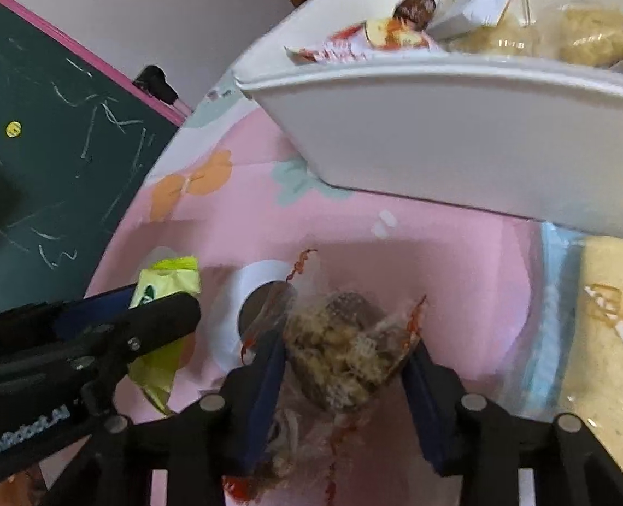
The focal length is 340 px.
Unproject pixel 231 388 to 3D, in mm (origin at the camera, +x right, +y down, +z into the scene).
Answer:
(-23, 38, 88)

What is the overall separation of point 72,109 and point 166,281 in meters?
0.551

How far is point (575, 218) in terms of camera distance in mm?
108

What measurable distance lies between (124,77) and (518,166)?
670 millimetres

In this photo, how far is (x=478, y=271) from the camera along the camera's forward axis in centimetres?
13.4

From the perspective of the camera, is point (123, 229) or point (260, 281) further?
point (123, 229)

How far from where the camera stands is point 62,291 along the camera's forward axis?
437mm

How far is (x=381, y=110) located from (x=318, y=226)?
86 millimetres

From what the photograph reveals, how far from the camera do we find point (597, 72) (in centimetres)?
5.4

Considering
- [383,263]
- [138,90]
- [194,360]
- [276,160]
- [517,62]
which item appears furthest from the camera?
[138,90]

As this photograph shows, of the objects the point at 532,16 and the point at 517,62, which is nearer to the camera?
the point at 517,62

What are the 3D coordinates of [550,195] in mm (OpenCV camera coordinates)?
(94, -23, 107)

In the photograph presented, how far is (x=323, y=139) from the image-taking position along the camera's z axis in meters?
0.149

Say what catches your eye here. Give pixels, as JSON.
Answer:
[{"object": "clear-wrapped pastry", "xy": [340, 351]}]

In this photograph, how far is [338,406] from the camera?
0.318ft

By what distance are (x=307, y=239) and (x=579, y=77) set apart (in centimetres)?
15.3

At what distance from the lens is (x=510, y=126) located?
0.293ft

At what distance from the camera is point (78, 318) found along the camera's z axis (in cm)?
12.8
